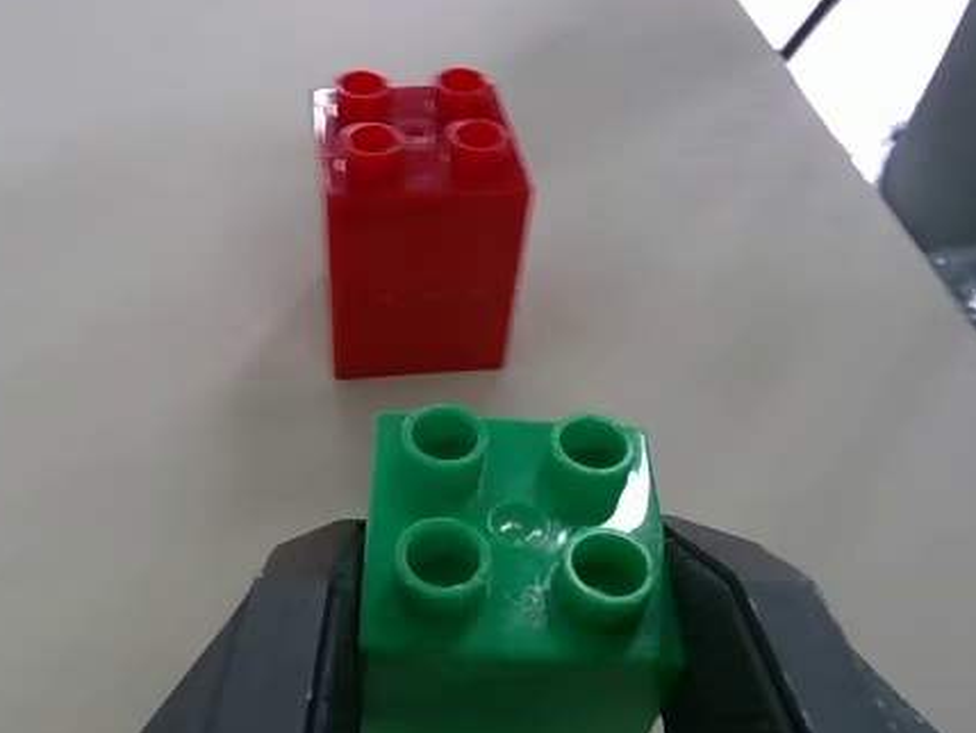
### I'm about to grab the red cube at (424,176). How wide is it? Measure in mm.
31 mm.

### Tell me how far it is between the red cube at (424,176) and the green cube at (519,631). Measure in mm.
87 mm.

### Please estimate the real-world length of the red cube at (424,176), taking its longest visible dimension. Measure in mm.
49 mm.

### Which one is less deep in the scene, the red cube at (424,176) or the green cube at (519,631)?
The green cube.

